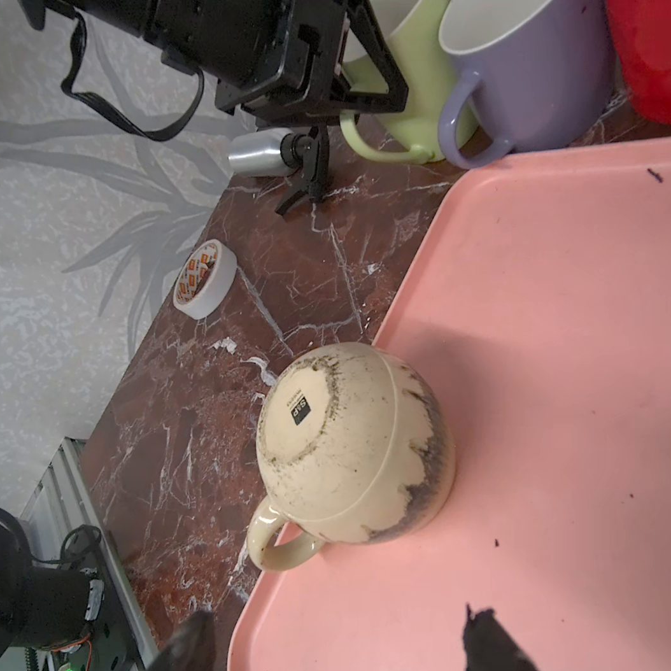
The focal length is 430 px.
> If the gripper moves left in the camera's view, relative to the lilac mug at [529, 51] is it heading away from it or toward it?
away from it
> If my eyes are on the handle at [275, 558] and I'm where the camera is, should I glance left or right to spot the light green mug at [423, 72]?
right
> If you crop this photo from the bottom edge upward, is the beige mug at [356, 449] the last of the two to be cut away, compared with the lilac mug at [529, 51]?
no
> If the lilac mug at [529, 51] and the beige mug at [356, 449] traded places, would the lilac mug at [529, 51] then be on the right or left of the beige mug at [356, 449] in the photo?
left
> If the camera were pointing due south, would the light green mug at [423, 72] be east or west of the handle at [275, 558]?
west
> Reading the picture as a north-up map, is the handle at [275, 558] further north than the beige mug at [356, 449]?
no
